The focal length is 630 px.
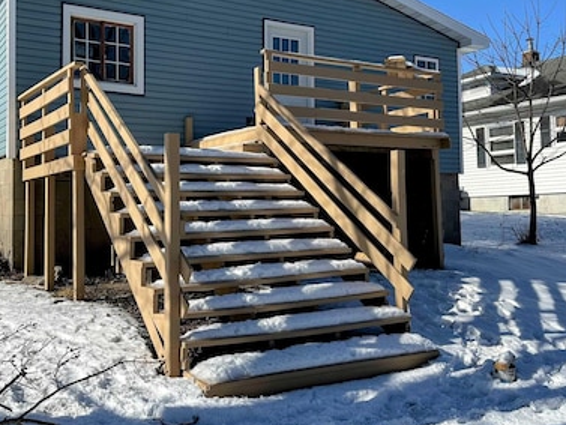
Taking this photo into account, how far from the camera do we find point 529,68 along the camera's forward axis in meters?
16.4

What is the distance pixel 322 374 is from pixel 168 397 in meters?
1.11

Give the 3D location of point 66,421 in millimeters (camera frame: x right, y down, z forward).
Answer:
(-1228, 1181, 3584)

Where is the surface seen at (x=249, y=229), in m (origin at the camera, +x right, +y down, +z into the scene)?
(-0.30, 0.14, 5.67)

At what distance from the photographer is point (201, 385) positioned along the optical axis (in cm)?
420

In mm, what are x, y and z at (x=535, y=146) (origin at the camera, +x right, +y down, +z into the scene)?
(8098, -2150, 20822)

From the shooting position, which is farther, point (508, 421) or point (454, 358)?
point (454, 358)

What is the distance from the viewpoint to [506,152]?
21.6 metres

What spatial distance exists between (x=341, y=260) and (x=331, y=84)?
668 cm

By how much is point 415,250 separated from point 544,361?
13.1 feet

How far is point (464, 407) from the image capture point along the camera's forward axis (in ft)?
13.9

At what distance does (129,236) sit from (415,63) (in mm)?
8944

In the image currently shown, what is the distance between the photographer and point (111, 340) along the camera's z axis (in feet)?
16.7

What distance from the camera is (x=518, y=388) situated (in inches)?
181

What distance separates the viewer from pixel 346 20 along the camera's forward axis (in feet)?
39.0

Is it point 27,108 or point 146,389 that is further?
point 27,108

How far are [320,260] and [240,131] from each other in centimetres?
272

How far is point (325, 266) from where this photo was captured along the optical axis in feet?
18.4

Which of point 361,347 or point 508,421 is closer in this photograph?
point 508,421

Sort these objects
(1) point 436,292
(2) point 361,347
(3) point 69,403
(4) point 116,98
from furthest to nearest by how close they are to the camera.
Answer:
(4) point 116,98, (1) point 436,292, (2) point 361,347, (3) point 69,403

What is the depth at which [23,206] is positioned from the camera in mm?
8300

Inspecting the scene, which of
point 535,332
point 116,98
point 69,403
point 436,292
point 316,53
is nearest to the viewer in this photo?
point 69,403

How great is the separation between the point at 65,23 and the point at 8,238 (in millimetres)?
3123
